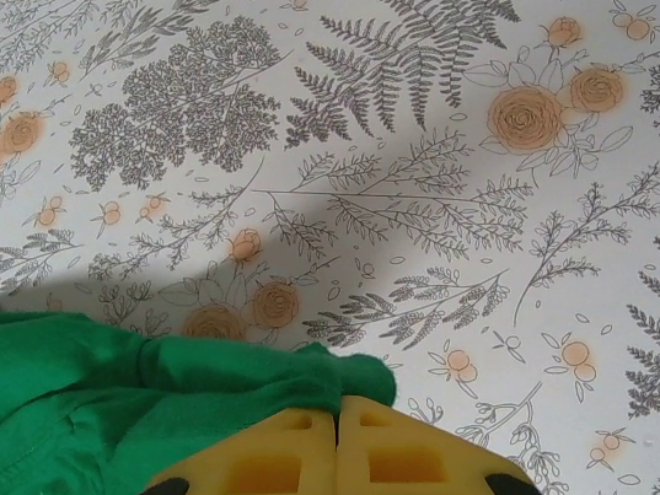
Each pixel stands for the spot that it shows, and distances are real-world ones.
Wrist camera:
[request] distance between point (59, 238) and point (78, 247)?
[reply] 15 mm.
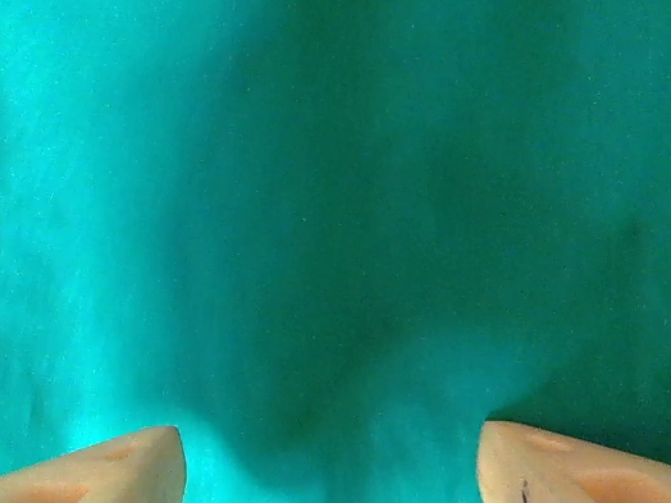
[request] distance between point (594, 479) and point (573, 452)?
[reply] 5 mm.
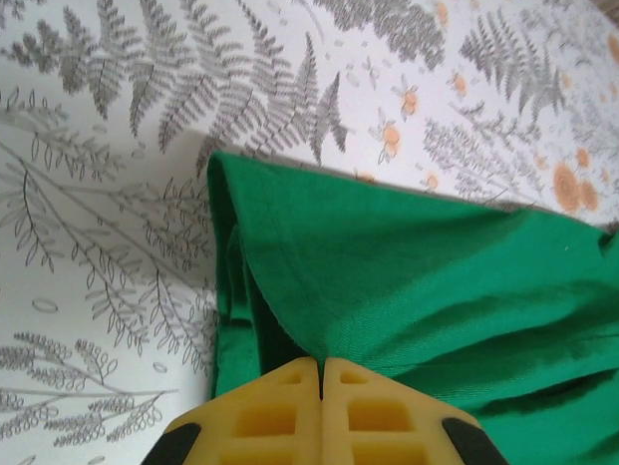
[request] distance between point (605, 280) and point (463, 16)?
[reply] 260 mm.
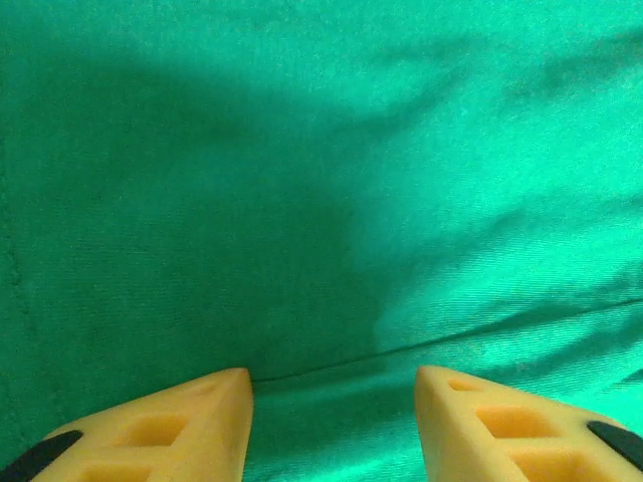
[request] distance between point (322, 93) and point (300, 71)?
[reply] 7 mm.
